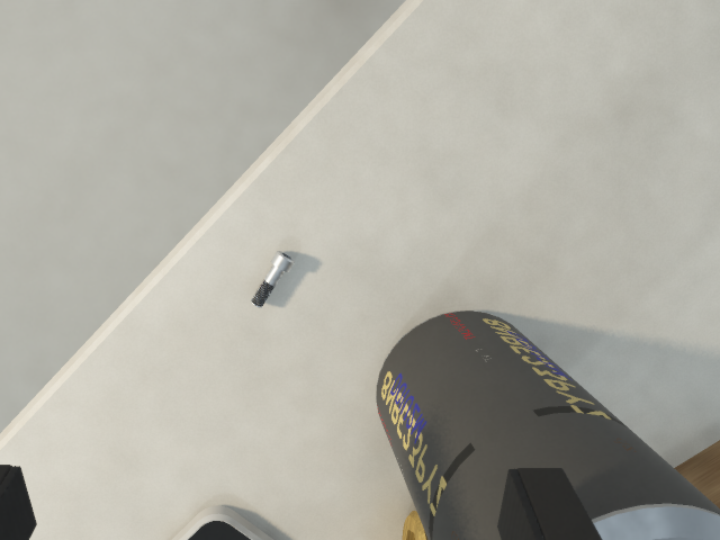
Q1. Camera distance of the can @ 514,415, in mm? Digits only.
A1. 161

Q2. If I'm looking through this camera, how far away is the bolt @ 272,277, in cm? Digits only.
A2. 21.3

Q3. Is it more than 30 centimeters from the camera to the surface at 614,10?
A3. No

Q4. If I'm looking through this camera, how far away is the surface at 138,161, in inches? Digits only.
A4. 35.5

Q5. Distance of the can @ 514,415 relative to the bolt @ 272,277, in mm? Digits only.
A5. 95

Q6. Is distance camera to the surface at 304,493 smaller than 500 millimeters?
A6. Yes

